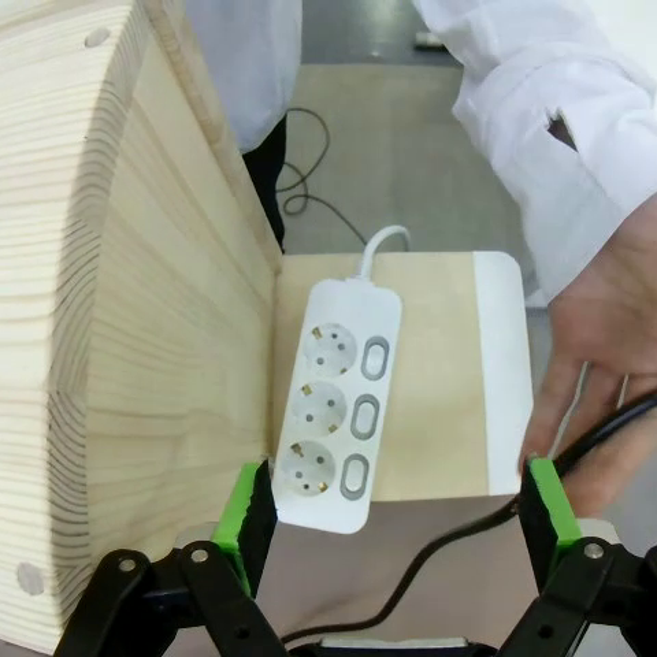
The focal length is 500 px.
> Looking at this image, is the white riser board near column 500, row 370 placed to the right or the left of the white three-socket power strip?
right
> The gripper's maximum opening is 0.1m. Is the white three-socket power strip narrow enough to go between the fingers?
yes
